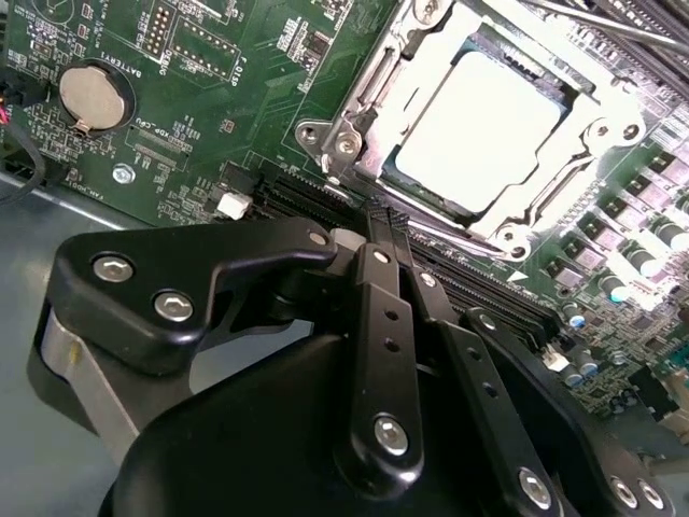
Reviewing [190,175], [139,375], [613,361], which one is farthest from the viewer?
[613,361]

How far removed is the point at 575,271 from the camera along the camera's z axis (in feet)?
0.551

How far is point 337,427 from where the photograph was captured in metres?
0.066

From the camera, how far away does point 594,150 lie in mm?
142

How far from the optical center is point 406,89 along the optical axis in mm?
131

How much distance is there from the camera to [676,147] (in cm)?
14.6

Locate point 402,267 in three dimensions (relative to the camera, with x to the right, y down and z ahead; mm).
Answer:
(17, 3, 126)

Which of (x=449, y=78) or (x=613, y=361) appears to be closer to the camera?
(x=449, y=78)

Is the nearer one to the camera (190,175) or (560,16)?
(560,16)

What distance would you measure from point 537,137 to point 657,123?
0.140 ft

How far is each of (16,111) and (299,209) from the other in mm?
101

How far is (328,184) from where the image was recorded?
0.155 metres

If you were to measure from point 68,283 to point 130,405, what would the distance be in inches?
0.85

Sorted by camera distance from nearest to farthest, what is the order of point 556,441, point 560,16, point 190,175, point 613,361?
point 556,441 < point 560,16 < point 190,175 < point 613,361

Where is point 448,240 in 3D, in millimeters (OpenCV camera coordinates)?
(41, -6, 166)

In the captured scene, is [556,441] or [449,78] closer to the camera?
[556,441]

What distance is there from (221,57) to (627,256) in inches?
6.65

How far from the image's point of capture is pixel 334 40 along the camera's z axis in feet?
0.427

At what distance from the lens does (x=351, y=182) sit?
15.3 cm

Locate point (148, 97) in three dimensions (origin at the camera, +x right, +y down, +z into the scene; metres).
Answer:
(-0.064, -0.053, 0.140)

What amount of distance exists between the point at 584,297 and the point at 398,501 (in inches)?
6.14

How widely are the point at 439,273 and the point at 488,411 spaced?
0.102 m

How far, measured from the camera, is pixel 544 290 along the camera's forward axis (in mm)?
181
